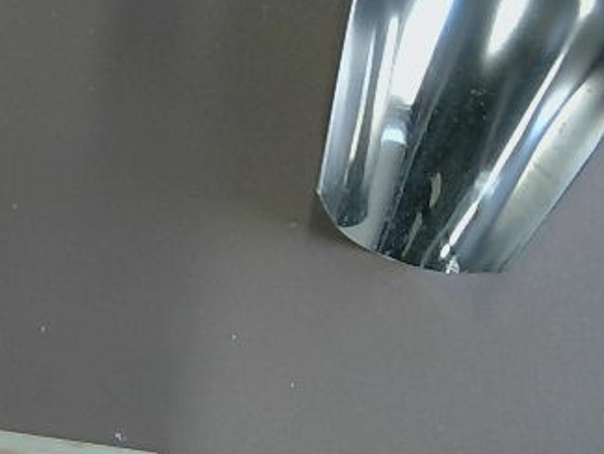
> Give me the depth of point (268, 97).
0.30 m
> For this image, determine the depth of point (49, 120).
0.30 m
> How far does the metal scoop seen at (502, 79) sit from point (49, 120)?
0.16 m
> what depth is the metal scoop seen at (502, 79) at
0.28 m
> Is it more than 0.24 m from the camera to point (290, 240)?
yes
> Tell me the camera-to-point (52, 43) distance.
0.30 m
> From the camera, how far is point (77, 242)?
0.30 m
